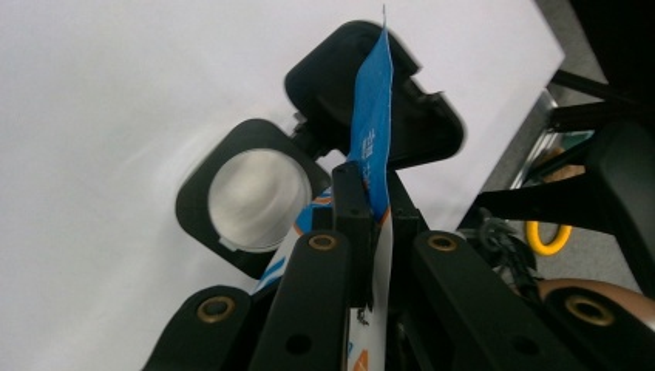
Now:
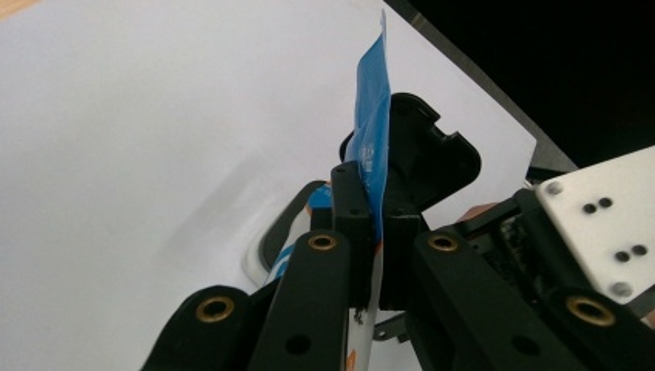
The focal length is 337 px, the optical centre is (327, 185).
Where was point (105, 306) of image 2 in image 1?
[12, 238]
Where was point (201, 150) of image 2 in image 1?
[119, 46]
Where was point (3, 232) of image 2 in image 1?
out of view
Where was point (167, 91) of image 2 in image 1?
out of view
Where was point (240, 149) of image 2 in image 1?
[174, 46]
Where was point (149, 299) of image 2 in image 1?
[66, 230]
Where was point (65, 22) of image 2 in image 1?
out of view
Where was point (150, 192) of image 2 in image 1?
[52, 102]
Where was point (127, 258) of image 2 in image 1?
[32, 185]
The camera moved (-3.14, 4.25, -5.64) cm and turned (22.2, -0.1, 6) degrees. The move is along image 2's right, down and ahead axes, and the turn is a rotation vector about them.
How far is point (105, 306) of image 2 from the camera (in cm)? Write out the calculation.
Match in image 1: (12, 238)
Lens distortion: small
Corrected for the turn = (12, 238) rotated by (-22.2, 0.1, -6) degrees = (-27, 430)
Parallax in x = -27 - 105 = -132 px
Pixels from centre = -27 - 327 = -354 px
Depth = (focal length * move right - pixels from centre * move ahead) / parallax = (337 * (-3.14) - (-354) * (-5.64)) / (-132) = (-1058.18 - 1996.56) / (-132) = -3054.74 / (-132) = 23.1 cm
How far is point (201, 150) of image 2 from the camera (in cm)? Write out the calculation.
Match in image 1: (119, 46)
Lens distortion: small
Corrected for the turn = (119, 46) rotated by (-22.2, 0.1, -6) degrees = (127, 204)
Parallax in x = 127 - 201 = -74 px
Pixels from centre = 127 - 327 = -200 px
Depth = (focal length * move right - pixels from centre * move ahead) / parallax = (337 * (-3.14) - (-200) * (-5.64)) / (-74) = (-1058.18 - 1128) / (-74) = -2186.18 / (-74) = 29.5 cm
